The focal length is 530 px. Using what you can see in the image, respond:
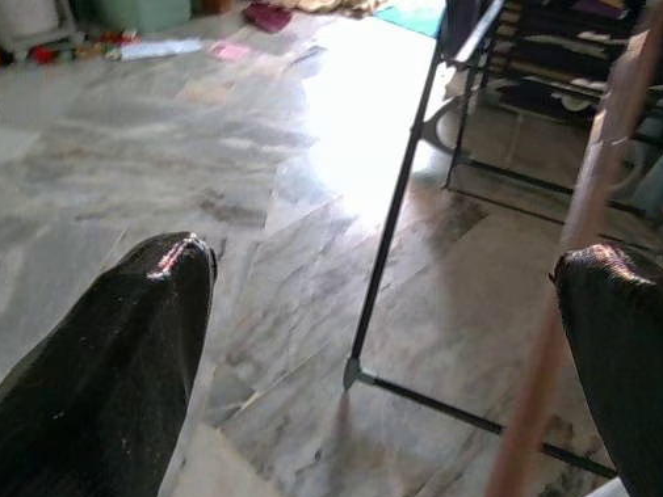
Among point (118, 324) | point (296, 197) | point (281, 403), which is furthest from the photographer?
point (296, 197)

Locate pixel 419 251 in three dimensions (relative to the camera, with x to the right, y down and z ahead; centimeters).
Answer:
(19.8, 0.7, 121.0)

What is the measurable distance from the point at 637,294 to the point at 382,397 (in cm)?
89.9

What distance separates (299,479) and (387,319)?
1.176 ft

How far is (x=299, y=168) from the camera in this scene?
1409 mm

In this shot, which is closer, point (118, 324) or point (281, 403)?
point (118, 324)

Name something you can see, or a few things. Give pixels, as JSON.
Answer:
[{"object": "hanger", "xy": [574, 223]}]

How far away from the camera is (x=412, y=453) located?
0.865m

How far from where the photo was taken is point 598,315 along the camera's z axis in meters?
0.085

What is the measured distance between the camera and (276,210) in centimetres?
128.4

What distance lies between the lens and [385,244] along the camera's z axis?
2.704 feet

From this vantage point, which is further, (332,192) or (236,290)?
(332,192)

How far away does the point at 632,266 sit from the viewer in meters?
0.082

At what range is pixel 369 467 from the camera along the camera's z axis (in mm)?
846

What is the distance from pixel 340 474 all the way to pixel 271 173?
2.602 ft

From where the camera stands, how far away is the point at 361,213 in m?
1.295

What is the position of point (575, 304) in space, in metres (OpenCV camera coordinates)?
(0.043, 0.010, 0.093)

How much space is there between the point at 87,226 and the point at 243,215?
340mm
